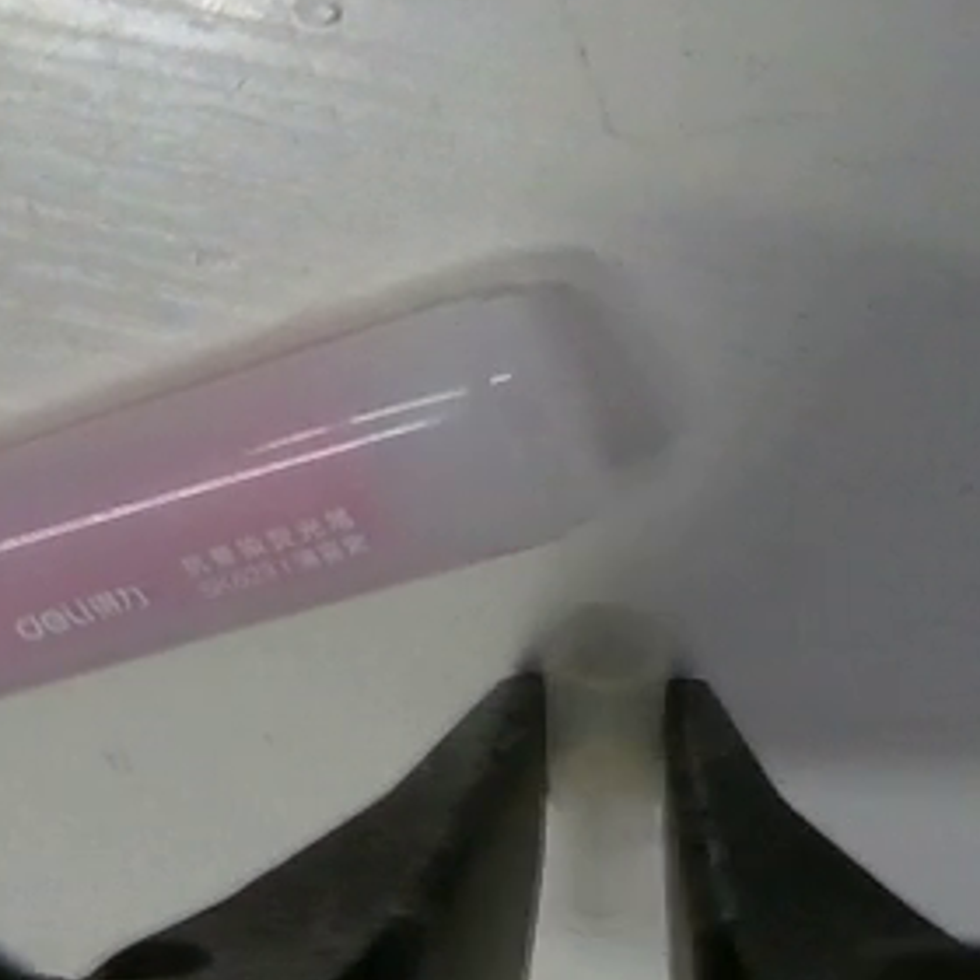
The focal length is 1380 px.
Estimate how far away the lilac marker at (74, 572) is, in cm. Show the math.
Real size ≈ 2.4 cm
Endpoints: (33, 431), (102, 666)
Apparent size = √((102 − 33)² + (666 − 431)²) = 245 px
Distance from the camera = focal length × real size ÷ apparent size = 1380 × 2.4 ÷ 245 = 13.5 cm
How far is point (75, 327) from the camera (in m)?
0.123
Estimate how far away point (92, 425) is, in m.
0.128
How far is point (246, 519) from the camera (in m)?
0.129
